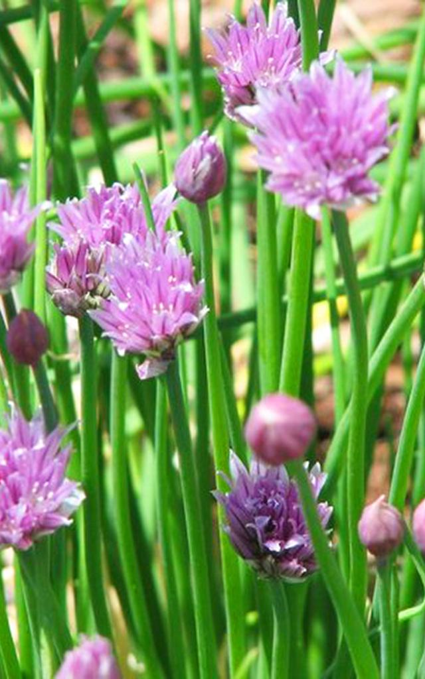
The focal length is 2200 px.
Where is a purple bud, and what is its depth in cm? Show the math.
Pixel: (279, 428)
Endpoints: (258, 456), (301, 400)
Size in the image = sqrt((301 - 258)^2 + (456 - 400)^2) = 71 px
True size: about 1.5 cm
Distance = focal length * true size / size in the image = 2200 * 1.5 / 71 = 46.5 cm
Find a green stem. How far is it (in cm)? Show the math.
Pixel: (219, 442)
Endpoints: (205, 204), (236, 670)
Size in the image = sqrt((236 - 205)^2 + (670 - 204)^2) = 467 px
True size: about 12.1 cm
Distance = focal length * true size / size in the image = 2200 * 12.1 / 467 = 57.0 cm
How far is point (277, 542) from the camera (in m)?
0.535
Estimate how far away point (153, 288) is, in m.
0.526
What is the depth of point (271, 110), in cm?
47.7
